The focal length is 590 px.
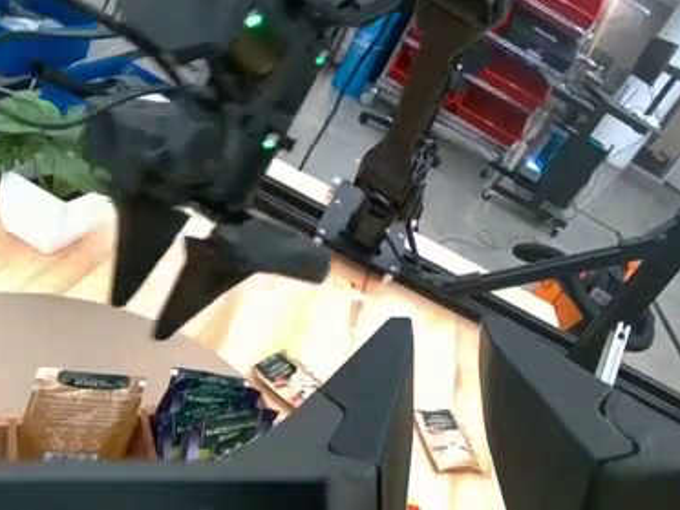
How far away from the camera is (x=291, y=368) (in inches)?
22.97

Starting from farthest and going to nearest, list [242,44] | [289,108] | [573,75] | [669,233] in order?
[573,75], [669,233], [289,108], [242,44]

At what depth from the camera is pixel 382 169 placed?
0.746m

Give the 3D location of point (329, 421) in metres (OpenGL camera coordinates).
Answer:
(-0.001, -0.019, -0.068)

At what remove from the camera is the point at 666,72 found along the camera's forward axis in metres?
3.480

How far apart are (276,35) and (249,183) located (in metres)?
0.087

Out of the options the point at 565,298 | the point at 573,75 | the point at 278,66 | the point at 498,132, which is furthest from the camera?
the point at 498,132

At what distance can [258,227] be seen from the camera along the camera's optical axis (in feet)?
1.065

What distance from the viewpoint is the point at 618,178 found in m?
4.714

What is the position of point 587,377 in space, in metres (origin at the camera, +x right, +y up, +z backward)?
(0.033, -0.017, -0.077)

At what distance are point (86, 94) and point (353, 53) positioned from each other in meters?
2.116

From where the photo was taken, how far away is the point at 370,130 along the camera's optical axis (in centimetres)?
400.0

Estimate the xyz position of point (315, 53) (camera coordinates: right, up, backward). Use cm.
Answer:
(-1.4, 11.5, -34.0)

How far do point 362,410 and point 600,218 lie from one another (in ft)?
15.314

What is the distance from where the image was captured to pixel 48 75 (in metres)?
2.271

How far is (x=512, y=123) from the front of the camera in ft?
13.471

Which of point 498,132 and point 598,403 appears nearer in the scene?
point 598,403

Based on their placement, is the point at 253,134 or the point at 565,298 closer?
the point at 253,134

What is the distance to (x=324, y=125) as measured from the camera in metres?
3.606

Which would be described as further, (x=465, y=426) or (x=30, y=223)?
(x=465, y=426)

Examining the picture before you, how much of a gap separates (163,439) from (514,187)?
3971mm

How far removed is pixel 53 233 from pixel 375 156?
0.369m

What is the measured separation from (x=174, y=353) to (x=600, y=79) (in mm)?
4103
